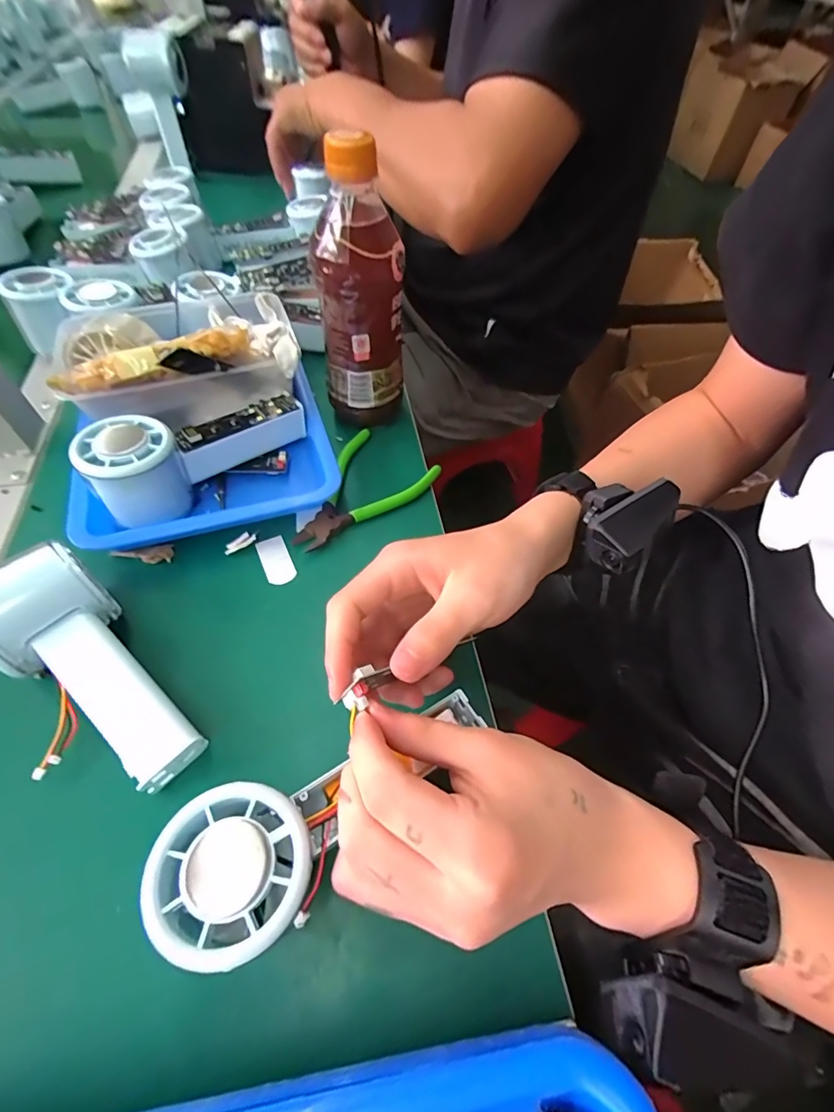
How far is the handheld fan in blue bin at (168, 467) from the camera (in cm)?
33.3
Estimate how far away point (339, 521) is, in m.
0.346
